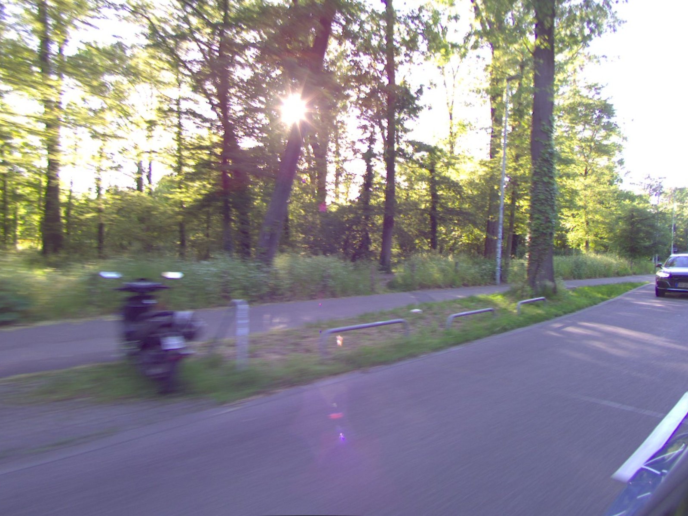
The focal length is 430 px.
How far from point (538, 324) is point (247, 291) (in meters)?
6.74

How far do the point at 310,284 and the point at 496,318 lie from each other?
4.84 metres

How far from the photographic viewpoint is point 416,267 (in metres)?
15.5

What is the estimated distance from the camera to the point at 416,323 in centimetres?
916

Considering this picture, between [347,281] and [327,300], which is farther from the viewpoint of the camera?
[347,281]

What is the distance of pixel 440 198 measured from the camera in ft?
86.4

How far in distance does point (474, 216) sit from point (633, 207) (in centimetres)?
2277

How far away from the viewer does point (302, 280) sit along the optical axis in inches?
473

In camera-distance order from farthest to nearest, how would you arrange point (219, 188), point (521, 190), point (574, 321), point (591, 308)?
point (521, 190), point (219, 188), point (591, 308), point (574, 321)

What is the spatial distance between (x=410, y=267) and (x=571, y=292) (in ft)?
18.4

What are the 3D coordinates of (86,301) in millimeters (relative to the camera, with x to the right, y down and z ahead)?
(-5186, 841, 8224)

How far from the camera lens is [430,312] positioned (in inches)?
397

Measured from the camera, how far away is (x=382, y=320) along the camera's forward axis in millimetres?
9038

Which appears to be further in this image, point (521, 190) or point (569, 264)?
point (569, 264)

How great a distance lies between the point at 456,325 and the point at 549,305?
14.3 feet

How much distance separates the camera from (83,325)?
7166 millimetres

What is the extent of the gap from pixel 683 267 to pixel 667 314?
23.9 feet

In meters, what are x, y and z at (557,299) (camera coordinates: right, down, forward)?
(6.10, 1.16, 12.79)

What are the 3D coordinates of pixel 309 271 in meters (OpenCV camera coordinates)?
(-1.01, 0.37, 12.24)

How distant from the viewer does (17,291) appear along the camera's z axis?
7.36 m

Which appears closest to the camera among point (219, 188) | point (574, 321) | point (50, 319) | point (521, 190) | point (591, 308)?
point (50, 319)

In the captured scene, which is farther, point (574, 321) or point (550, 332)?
point (574, 321)

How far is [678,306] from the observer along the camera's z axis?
13.5m
